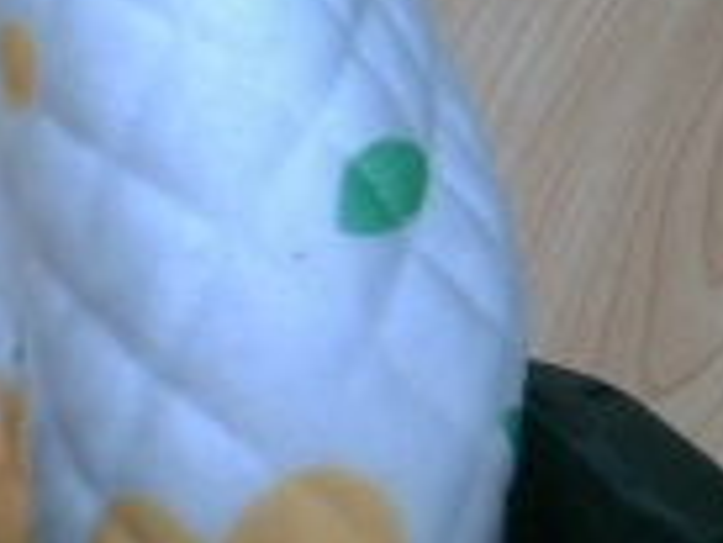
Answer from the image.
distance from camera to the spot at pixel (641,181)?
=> It's 24.1cm away.
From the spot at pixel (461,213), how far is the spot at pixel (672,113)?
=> About 16.9cm.
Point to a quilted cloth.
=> (219,276)
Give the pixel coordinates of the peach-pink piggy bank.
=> There isn't a peach-pink piggy bank in this view.
